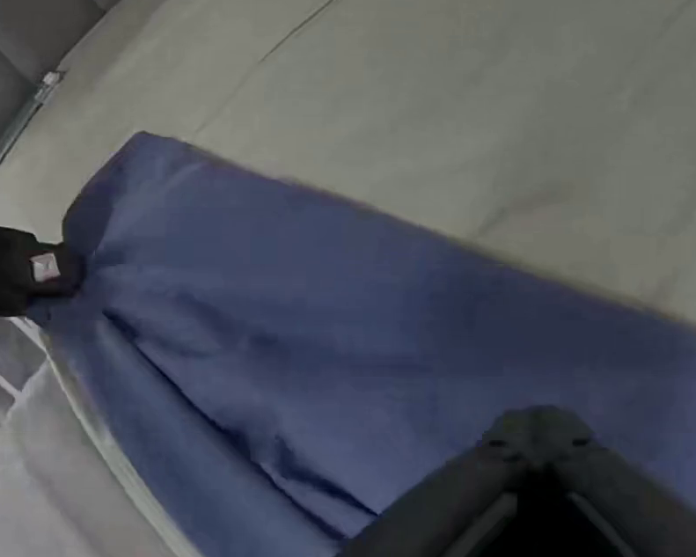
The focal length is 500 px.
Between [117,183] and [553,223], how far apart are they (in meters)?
0.35

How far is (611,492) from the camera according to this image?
0.07 m

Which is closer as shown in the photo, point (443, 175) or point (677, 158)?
point (677, 158)

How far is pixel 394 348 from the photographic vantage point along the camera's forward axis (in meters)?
0.22

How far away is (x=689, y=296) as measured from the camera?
0.553 ft

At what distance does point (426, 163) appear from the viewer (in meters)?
0.26

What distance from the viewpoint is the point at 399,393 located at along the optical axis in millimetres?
208

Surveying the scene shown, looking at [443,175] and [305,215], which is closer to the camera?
[443,175]

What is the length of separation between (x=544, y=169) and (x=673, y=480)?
0.15 meters

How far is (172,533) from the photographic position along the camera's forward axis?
0.24 metres

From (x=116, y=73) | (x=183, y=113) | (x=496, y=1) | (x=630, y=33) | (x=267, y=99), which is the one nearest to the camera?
(x=630, y=33)

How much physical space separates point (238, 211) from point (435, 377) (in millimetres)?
170

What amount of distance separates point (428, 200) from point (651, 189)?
0.363 ft

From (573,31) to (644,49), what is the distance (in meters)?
0.05

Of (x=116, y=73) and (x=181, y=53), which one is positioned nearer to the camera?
(x=181, y=53)

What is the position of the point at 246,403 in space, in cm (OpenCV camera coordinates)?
(-5.1, 5.9, 24.0)

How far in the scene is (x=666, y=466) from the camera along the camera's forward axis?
0.15 meters

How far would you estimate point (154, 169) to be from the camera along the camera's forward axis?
0.38 m

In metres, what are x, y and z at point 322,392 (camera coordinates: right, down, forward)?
(-0.013, 0.050, 0.224)

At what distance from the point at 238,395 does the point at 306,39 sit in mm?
270

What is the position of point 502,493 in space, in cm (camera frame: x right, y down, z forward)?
(2.3, 3.6, 7.6)

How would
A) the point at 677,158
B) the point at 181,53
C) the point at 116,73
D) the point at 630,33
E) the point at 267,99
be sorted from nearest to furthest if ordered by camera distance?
the point at 677,158 → the point at 630,33 → the point at 267,99 → the point at 181,53 → the point at 116,73

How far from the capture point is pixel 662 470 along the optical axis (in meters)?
0.15
